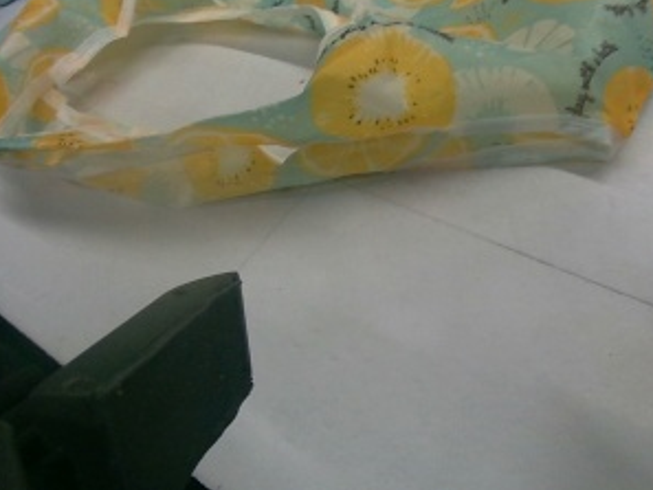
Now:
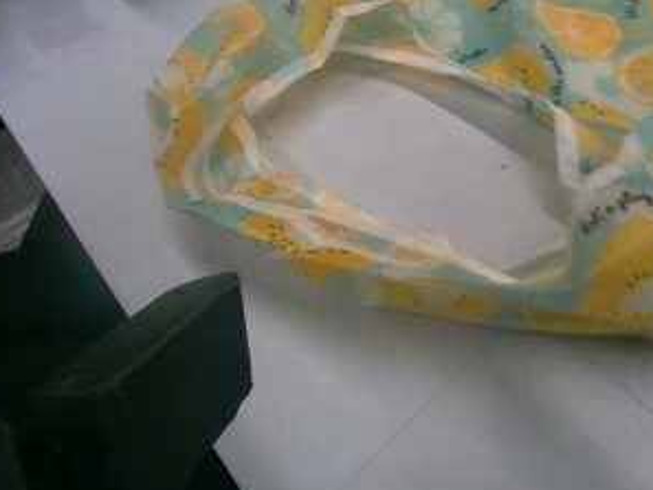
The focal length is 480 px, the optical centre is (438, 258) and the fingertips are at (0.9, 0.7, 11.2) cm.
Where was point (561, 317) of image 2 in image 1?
[329, 150]
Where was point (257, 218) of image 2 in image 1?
[50, 134]
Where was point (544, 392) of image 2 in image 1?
[341, 228]
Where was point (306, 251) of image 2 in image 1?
[93, 145]
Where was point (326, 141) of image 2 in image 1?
[142, 99]
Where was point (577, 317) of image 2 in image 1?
[341, 147]
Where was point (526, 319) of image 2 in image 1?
[306, 165]
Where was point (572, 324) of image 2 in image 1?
[347, 161]
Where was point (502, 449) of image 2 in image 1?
[310, 278]
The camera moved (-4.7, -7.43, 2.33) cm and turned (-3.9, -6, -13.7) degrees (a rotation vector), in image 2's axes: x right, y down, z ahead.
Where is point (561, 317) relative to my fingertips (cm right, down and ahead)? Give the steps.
In image 1: (329, 150)
Lens distortion: small
With the camera's turn undone = (329, 150) rotated by (3.9, 6, 13.7) degrees = (411, 100)
Parallax in y = 100 - 317 = -217 px
Pixels from centre = 100 - 258 = -158 px
Depth = (focal length * move down - pixels from centre * move ahead) / parallax = (480 * (-7.43) - (-158) * 2.33) / (-217) = (-3566.4 - (-368.14)) / (-217) = -3198.26 / (-217) = 14.7 cm
Right of the camera = (x - centre x) * depth / focal length = (561 - 438) * 14.7 / 480 = 3.8 cm
Down from the camera = (y - centre y) * depth / focal length = (317 - 258) * 14.7 / 480 = 1.8 cm
Offset = (right, down, depth) - fingertips = (3.8, 1.8, 14.7) - (0.9, 0.7, 11.2) = (2.9, 1.1, 3.5) cm
Between the fingers? no
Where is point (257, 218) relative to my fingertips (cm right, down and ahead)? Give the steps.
In image 1: (50, 134)
Lens distortion: small
With the camera's turn undone = (50, 134) rotated by (3.9, 6, 13.7) degrees = (159, 30)
Parallax in y = 30 - 218 = -188 px
Pixels from centre = 30 - 258 = -228 px
Depth = (focal length * move down - pixels from centre * move ahead) / parallax = (480 * (-7.43) - (-228) * 2.33) / (-188) = (-3566.4 - (-531.24)) / (-188) = -3035.16 / (-188) = 16.1 cm
Right of the camera = (x - centre x) * depth / focal length = (257 - 438) * 16.1 / 480 = -6.1 cm
Down from the camera = (y - centre y) * depth / focal length = (218 - 258) * 16.1 / 480 = -1.3 cm
Offset = (right, down, depth) - fingertips = (-6.1, -1.3, 16.1) - (0.9, 0.7, 11.2) = (-7.0, -2.0, 4.9) cm
Between the fingers? no
